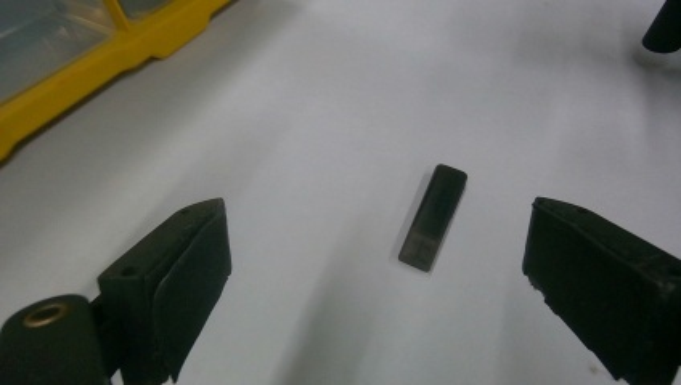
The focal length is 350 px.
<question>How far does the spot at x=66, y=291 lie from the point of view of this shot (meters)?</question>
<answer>0.160m</answer>
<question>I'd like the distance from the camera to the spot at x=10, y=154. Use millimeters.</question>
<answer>204mm</answer>
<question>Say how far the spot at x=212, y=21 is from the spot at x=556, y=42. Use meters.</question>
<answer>0.290m</answer>
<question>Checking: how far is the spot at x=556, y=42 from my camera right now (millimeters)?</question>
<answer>290mm</answer>
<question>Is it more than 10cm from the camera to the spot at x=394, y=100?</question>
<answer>Yes</answer>
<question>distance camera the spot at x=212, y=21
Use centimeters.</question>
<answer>29.3cm</answer>
